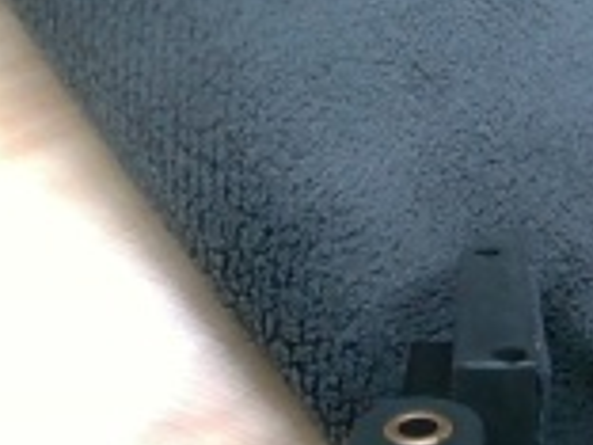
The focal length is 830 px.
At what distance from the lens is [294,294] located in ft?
0.31

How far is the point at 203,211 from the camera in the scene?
0.329ft

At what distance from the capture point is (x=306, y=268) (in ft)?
0.31

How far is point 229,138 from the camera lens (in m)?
0.10

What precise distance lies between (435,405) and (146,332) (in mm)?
54

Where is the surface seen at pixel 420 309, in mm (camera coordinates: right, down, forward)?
(14, 10, 93)

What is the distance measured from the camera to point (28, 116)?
5.06 inches

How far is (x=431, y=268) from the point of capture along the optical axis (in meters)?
0.10

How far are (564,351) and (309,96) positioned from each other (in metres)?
0.04

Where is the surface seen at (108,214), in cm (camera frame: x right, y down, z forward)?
(-2.4, -0.1, 11.8)

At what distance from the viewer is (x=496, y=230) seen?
0.10 m

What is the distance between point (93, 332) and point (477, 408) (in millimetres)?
59

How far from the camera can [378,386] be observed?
90mm

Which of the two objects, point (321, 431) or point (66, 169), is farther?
point (66, 169)

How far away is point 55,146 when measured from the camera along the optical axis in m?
0.12

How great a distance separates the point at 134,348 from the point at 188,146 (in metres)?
0.03

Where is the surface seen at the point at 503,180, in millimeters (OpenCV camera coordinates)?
(27, -5, 104)
